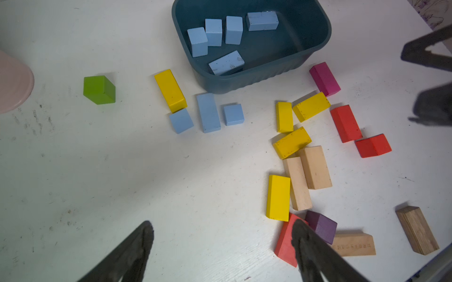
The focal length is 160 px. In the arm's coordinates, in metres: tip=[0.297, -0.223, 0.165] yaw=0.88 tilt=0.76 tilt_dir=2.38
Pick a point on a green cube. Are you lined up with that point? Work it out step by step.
Green cube: at (99, 89)
Spot straight below the gripper: (216, 203)
Gap right in the picture: about -0.179 m
Gap up in the picture: about 0.156 m
Picture right, in the arm's axes = (cos(yaw), sin(yaw)) = (cos(0.88), sin(0.88)) = (0.637, 0.771)
Picture up, in the arm's axes = (-sin(yaw), cos(yaw)) = (-0.771, 0.637)
Move = gap right * picture right + gap up * picture up = -0.179 * (0.637, 0.771) + 0.156 * (-0.771, 0.637) = (-0.234, -0.039) m
Goal = tip + move = (0.297, -0.223) + (-0.234, -0.039) = (0.063, -0.262) m
Distance to move = sqrt((-0.234)^2 + (-0.039)^2) = 0.237 m
Lined up (within 0.02 m)? 0.237 >= 0.02, so no
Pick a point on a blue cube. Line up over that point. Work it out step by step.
Blue cube: at (234, 21)
Spot straight below the gripper: (216, 203)
Gap right in the picture: about 0.028 m
Gap up in the picture: about 0.294 m
Picture right, in the arm's axes = (cos(yaw), sin(yaw)) = (cos(0.88), sin(0.88)) = (0.637, 0.771)
Picture up, in the arm's axes = (-sin(yaw), cos(yaw)) = (-0.771, 0.637)
Move = gap right * picture right + gap up * picture up = 0.028 * (0.637, 0.771) + 0.294 * (-0.771, 0.637) = (-0.209, 0.209) m
Goal = tip + move = (0.297, -0.223) + (-0.209, 0.209) = (0.088, -0.014) m
Distance to move = sqrt((-0.209)^2 + 0.209^2) = 0.296 m
Lined up already (within 0.02 m)? 0.296 >= 0.02, so no
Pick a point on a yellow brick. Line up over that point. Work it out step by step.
Yellow brick: at (167, 82)
Spot straight below the gripper: (216, 203)
Gap right in the picture: about -0.082 m
Gap up in the picture: about 0.173 m
Picture right, in the arm's axes = (cos(yaw), sin(yaw)) = (cos(0.88), sin(0.88)) = (0.637, 0.771)
Picture up, in the arm's axes = (-sin(yaw), cos(yaw)) = (-0.771, 0.637)
Move = gap right * picture right + gap up * picture up = -0.082 * (0.637, 0.771) + 0.173 * (-0.771, 0.637) = (-0.186, 0.047) m
Goal = tip + move = (0.297, -0.223) + (-0.186, 0.047) = (0.111, -0.176) m
Distance to move = sqrt((-0.186)^2 + 0.047^2) = 0.192 m
Lined up already (within 0.02 m)? 0.192 >= 0.02, so no
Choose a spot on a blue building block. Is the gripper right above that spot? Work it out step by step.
Blue building block: at (206, 101)
Spot straight below the gripper: (216, 203)
Gap right in the picture: about -0.020 m
Gap up in the picture: about 0.152 m
Picture right, in the arm's axes = (cos(yaw), sin(yaw)) = (cos(0.88), sin(0.88)) = (0.637, 0.771)
Picture up, in the arm's axes = (-sin(yaw), cos(yaw)) = (-0.771, 0.637)
Move = gap right * picture right + gap up * picture up = -0.020 * (0.637, 0.771) + 0.152 * (-0.771, 0.637) = (-0.130, 0.081) m
Goal = tip + move = (0.297, -0.223) + (-0.130, 0.081) = (0.167, -0.142) m
Distance to move = sqrt((-0.130)^2 + 0.081^2) = 0.153 m
Lined up (within 0.02 m)? 0.153 >= 0.02, so no
